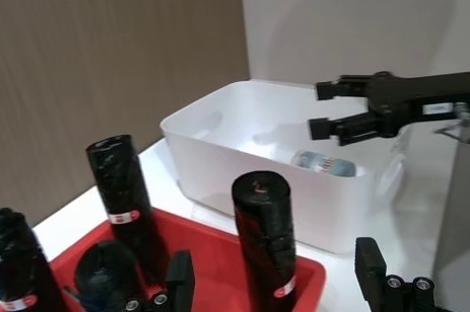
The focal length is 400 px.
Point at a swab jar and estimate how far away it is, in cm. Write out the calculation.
Pixel: (325, 162)
Endpoints: (293, 156), (355, 171)
Span in pixels = √((355 − 293)² + (171 − 156)²) = 64 px
Actual span ≈ 10.1 cm
Depth = focal length × actual span / span in pixels = 400 × 10.1 / 64 = 63.1 cm
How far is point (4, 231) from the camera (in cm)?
29.3
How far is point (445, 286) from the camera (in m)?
1.036
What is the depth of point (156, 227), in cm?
42.7
